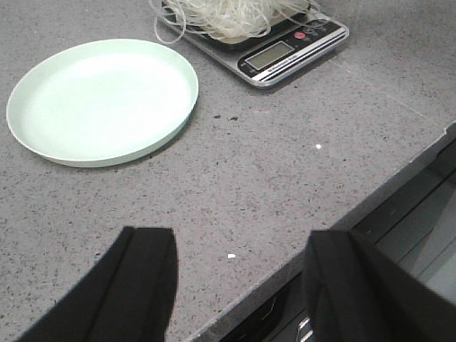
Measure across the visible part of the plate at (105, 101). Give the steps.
Physical span ≈ 18.0 cm
Opposite edges: (8, 119), (198, 87)
Apparent span = √((198 − 8)² + (119 − 87)²) = 193 px
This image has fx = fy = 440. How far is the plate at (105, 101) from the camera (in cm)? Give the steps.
Depth = focal length × physical span / apparent span = 440 × 18.0 / 193 = 41.0 cm
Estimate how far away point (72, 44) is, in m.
0.530
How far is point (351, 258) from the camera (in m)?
0.101
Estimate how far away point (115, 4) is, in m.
0.592
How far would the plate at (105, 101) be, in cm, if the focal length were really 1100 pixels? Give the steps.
Depth = focal length × physical span / apparent span = 1100 × 18.0 / 193 = 102.6 cm
